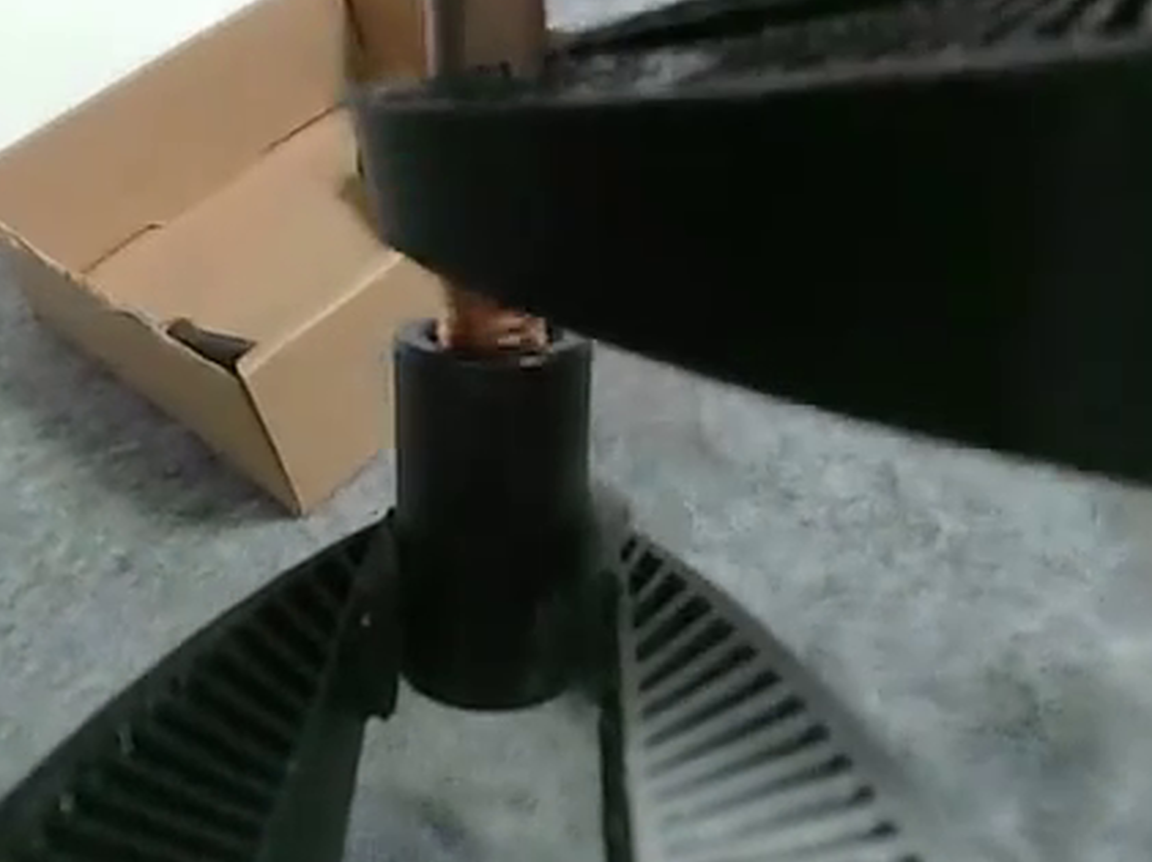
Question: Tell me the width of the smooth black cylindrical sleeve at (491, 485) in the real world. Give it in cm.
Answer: 1.9

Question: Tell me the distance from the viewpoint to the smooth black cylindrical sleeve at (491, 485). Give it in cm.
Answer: 11.1

